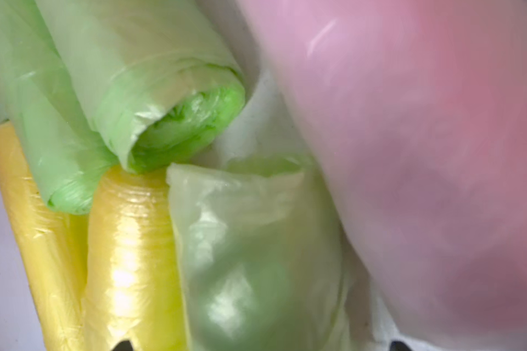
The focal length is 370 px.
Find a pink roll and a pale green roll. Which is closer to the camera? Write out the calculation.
Pink roll: at (502, 159), depth: about 6.3 cm
Pale green roll: at (253, 216), depth: about 9.2 cm
Compare the depths: 6.3 < 9.2
Answer: pink roll
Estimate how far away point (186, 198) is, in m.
0.100
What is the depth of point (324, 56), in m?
0.077
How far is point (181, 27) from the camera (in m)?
0.124
